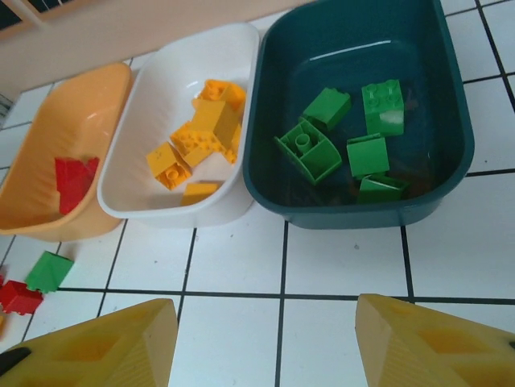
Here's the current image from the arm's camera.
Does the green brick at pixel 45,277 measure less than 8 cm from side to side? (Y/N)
Y.

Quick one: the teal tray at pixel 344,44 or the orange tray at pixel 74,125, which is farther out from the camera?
The orange tray.

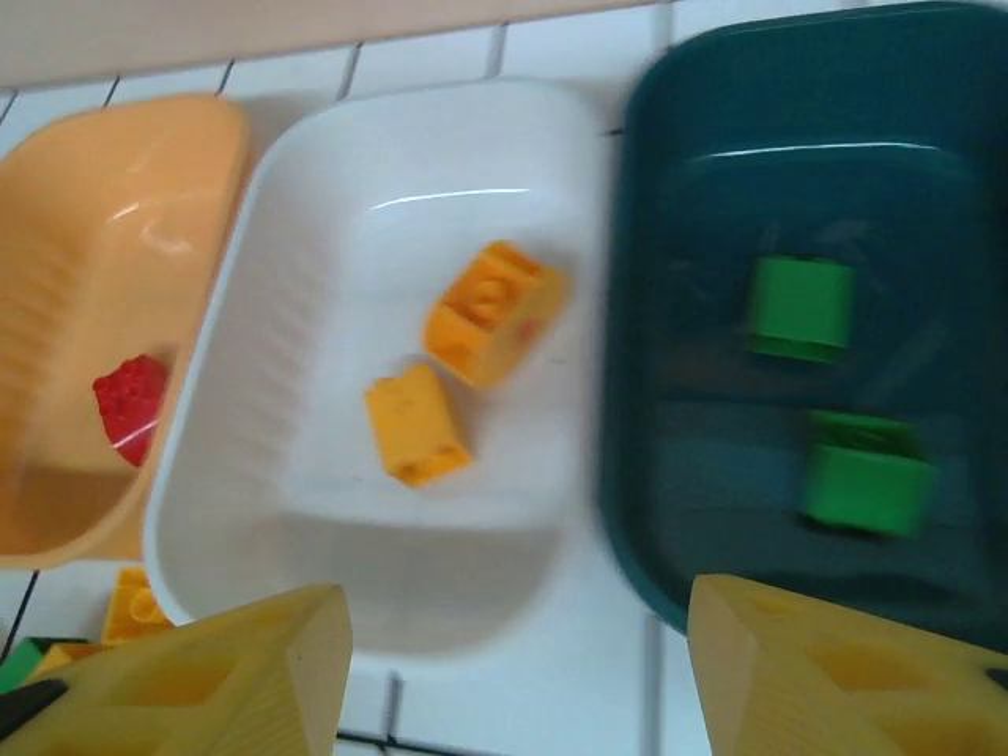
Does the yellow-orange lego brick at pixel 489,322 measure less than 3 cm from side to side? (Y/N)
N.

